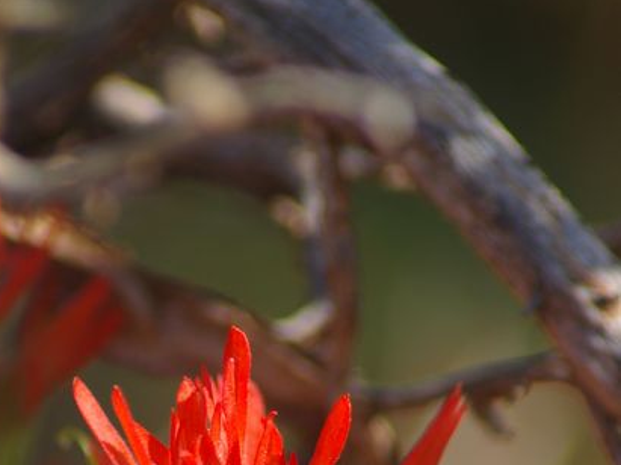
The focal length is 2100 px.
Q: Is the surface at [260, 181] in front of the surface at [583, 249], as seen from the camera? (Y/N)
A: N
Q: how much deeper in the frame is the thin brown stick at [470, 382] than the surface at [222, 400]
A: 6.5 cm
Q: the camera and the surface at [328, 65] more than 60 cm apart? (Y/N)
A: N
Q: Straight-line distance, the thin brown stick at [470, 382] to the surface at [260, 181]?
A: 9.1 cm
